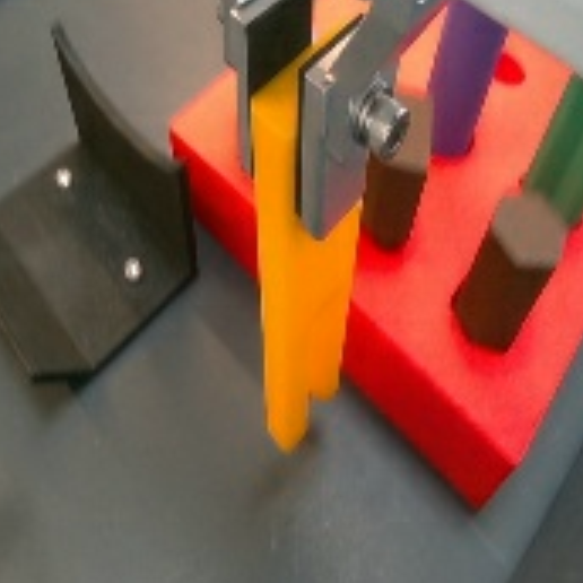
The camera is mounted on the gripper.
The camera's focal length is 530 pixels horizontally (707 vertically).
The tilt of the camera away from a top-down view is 34 degrees.
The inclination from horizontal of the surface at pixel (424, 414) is 89 degrees.
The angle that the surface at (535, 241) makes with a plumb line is 89 degrees.
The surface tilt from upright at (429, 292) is 89 degrees.
